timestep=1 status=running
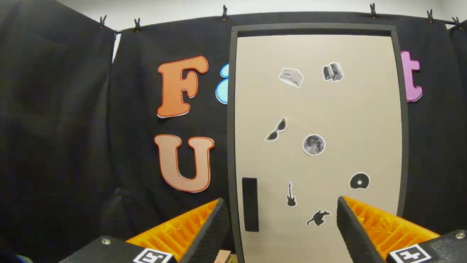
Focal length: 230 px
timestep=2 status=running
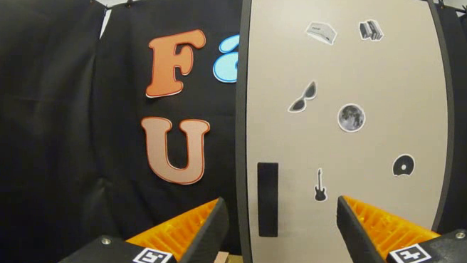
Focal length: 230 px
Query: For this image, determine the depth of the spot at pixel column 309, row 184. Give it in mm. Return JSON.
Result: {"result_mm": 324}
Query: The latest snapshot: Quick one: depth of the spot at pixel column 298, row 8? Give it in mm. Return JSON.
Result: {"result_mm": 317}
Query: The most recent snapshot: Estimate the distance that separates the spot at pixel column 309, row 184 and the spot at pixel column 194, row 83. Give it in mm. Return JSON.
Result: {"result_mm": 657}
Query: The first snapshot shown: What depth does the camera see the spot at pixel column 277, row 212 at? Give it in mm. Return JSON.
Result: {"result_mm": 443}
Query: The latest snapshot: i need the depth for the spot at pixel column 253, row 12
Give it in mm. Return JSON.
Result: {"result_mm": 333}
